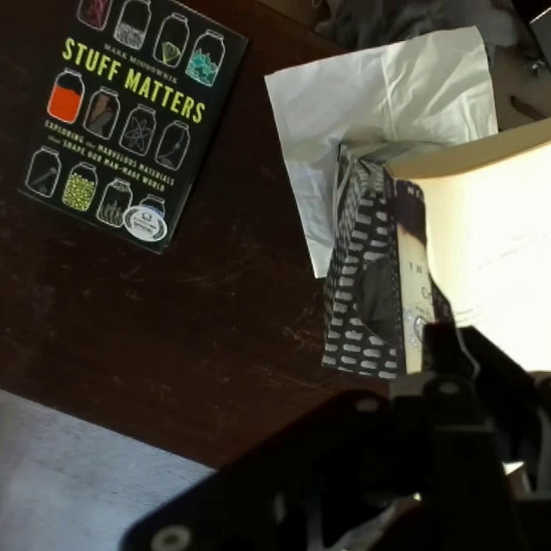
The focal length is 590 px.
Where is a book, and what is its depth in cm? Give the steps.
Position in the image: (138, 85)
Edge pixels: (49, 81), (208, 143)
Size in pixels = sqrt((208 - 49)**2 + (143 - 81)**2) = 171 px
True size ~ 15.1 cm
Depth = focal length * true size / size in pixels = 590 * 15.1 / 171 = 52.1 cm
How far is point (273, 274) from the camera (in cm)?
61.3
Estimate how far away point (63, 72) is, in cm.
53.1
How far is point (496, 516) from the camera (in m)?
0.082
